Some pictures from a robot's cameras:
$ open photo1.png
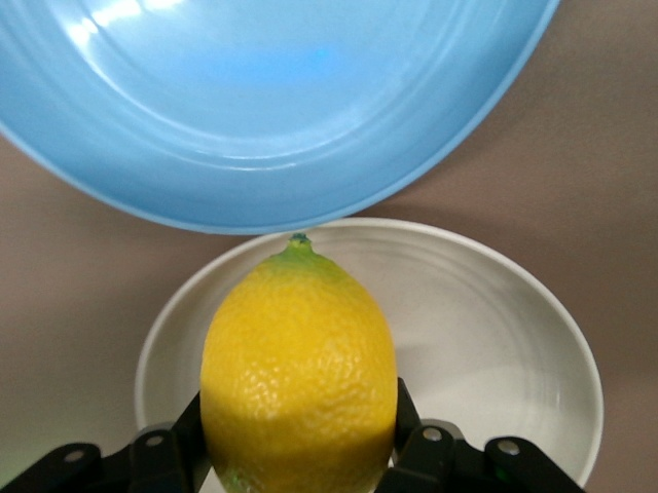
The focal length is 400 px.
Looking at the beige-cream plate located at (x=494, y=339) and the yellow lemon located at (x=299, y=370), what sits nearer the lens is the yellow lemon.
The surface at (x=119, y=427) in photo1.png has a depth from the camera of twenty-one centimetres.
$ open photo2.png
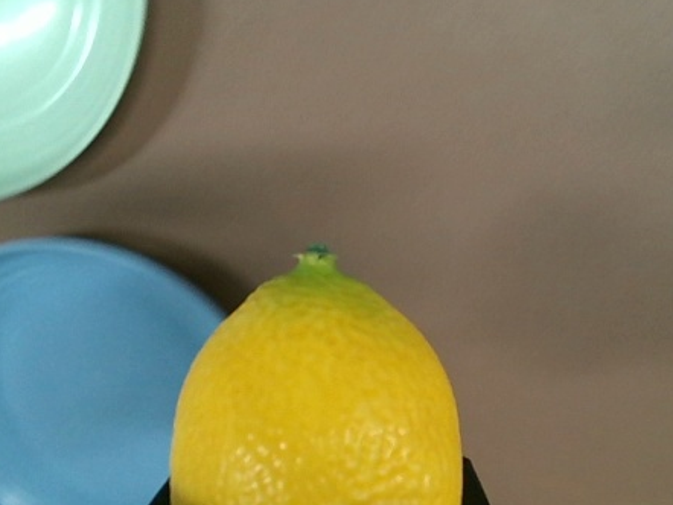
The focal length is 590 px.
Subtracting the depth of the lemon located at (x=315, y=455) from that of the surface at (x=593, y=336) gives seventeen centimetres.
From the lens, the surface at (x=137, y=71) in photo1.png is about thirteen centimetres away.
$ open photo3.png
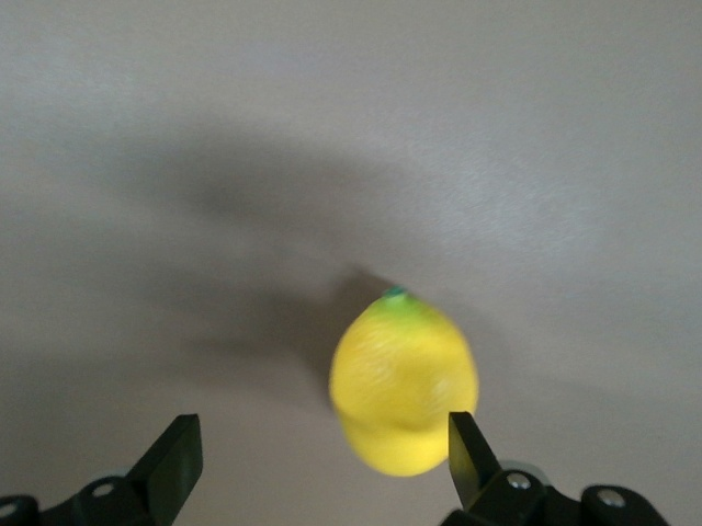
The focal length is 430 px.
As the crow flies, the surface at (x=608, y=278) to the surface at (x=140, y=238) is twenty-three centimetres.
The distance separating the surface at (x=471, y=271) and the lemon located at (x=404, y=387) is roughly seven centimetres.
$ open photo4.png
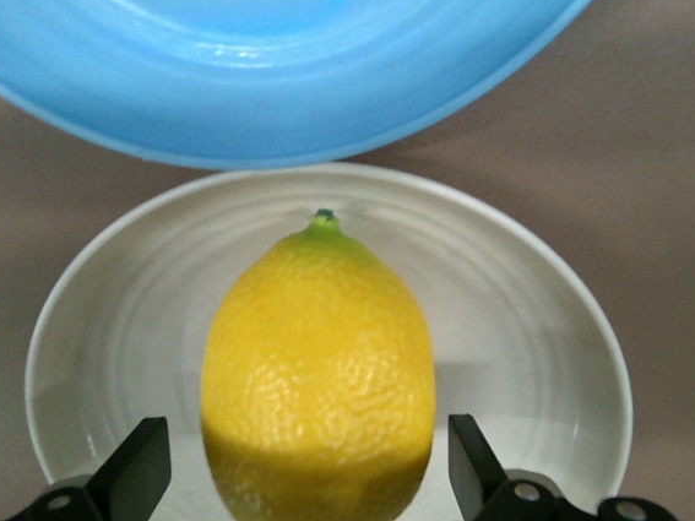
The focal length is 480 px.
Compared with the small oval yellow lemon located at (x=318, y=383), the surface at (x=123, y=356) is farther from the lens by five centimetres.
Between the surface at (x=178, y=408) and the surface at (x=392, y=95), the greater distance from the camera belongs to the surface at (x=178, y=408).
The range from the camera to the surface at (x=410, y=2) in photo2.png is twenty-four centimetres.
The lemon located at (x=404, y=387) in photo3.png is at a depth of seventeen centimetres.
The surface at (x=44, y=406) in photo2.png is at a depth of thirty-two centimetres.
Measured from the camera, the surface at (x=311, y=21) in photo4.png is eleven centimetres away.
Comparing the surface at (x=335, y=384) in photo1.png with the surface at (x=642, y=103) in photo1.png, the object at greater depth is the surface at (x=642, y=103) in photo1.png.
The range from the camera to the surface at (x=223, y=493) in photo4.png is twelve centimetres.
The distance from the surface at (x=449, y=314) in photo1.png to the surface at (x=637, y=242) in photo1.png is seven centimetres.
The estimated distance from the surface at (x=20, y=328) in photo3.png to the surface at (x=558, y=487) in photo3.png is thirty centimetres.
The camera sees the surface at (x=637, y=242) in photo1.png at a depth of fifteen centimetres.
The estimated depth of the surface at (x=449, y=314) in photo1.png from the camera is sixteen centimetres.
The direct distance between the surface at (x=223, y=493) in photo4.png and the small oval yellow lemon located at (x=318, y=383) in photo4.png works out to four centimetres.
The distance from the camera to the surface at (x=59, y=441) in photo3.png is twenty-three centimetres.
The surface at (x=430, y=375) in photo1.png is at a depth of seventeen centimetres.
